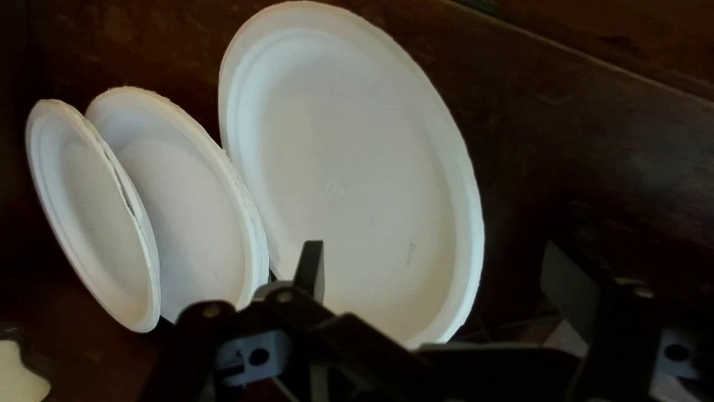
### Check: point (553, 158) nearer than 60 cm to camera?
yep

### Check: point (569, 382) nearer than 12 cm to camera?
yep

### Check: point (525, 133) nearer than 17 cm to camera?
nope

